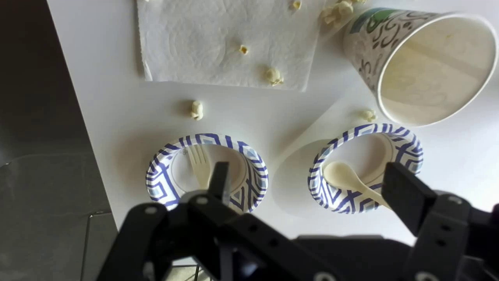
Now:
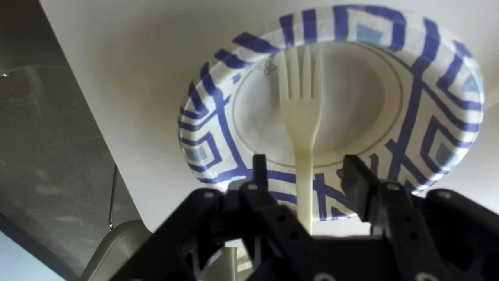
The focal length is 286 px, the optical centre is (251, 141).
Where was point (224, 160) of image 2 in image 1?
[168, 195]
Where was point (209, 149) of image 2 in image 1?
[160, 189]
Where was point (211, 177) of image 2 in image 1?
[162, 203]
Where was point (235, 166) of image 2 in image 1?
[174, 198]
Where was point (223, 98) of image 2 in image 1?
[165, 166]
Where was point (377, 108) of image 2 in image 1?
[237, 164]
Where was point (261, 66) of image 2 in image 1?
[181, 151]
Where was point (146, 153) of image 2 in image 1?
[128, 199]
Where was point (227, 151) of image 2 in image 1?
[170, 191]
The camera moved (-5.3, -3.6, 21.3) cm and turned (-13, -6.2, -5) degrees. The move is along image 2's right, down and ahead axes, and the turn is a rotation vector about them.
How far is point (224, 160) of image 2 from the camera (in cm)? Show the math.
In image 1: (168, 195)
Lens distortion: small
Without the rotation = (168, 195) rotated by (13, 6.2, 5) degrees = (200, 123)
Shift in y = 123 - 160 = -37 px
Pixels from centre = 123 - 141 = -18 px
Depth = (focal length × move down - pixels from centre × move ahead) / shift = (286 × (-3.6) - (-18) × 21.3) / (-37) = (-1029.6 - (-383.4)) / (-37) = -646.2 / (-37) = 17.5 cm
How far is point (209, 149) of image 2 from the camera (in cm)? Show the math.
In image 1: (160, 189)
Lens distortion: small
Without the rotation = (160, 189) rotated by (13, 6.2, 5) degrees = (193, 117)
Shift in y = 117 - 149 = -32 px
Pixels from centre = 117 - 141 = -24 px
Depth = (focal length × move down - pixels from centre × move ahead) / shift = (286 × (-3.6) - (-24) × 21.3) / (-32) = (-1029.6 - (-511.2)) / (-32) = -518.4 / (-32) = 16.2 cm
